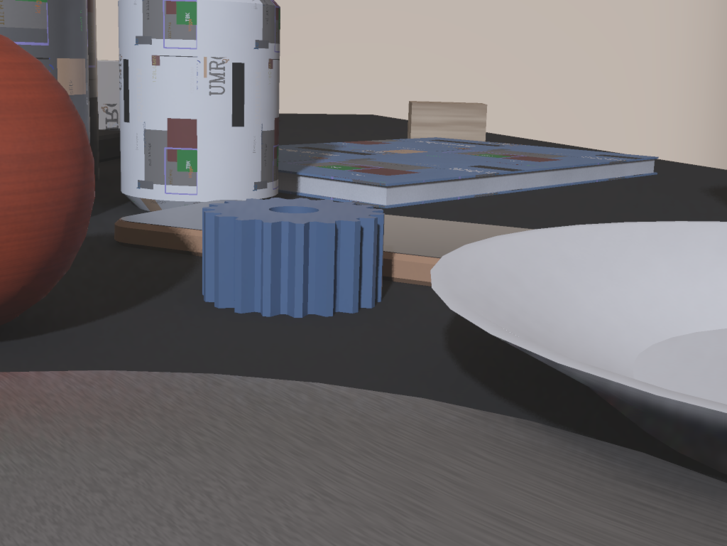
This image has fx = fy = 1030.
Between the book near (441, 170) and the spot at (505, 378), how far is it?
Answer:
Estimated: 30.2 cm.
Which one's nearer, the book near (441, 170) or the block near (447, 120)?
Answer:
The nearer one is the book.
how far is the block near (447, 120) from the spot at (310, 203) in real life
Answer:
It's about 48.9 cm.
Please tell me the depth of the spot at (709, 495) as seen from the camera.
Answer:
That's 11.2 cm.
